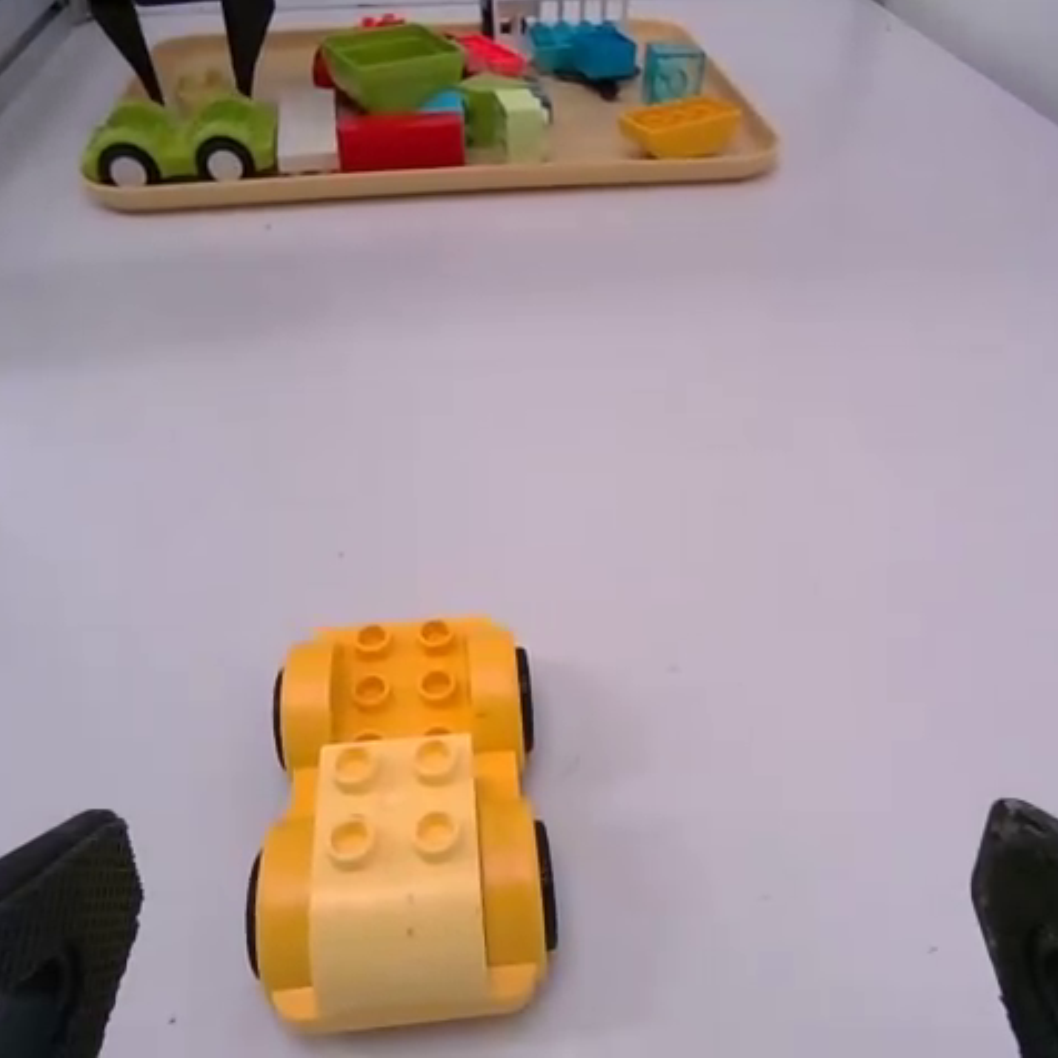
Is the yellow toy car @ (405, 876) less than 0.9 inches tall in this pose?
No
